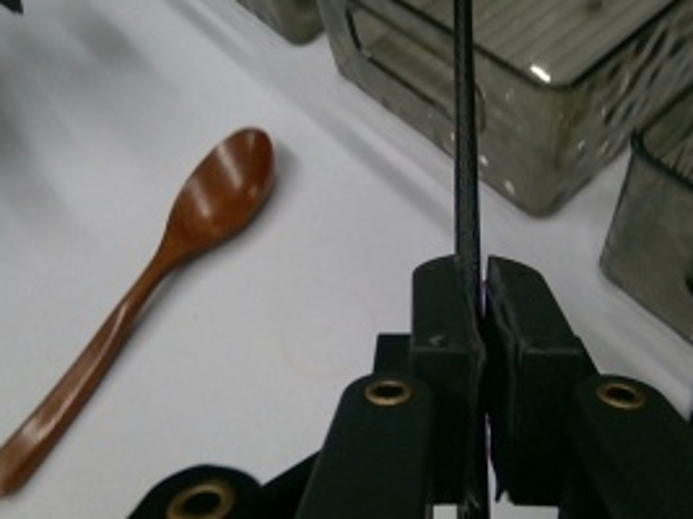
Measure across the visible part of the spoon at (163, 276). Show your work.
Real size ≈ 17.8 cm
Edges: (10, 492), (266, 133)
Size in pixels = √((266 - 10)² + (492 - 133)²) = 441 px
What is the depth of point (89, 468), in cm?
21.7
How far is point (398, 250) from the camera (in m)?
0.248
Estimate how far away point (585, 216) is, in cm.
24.4
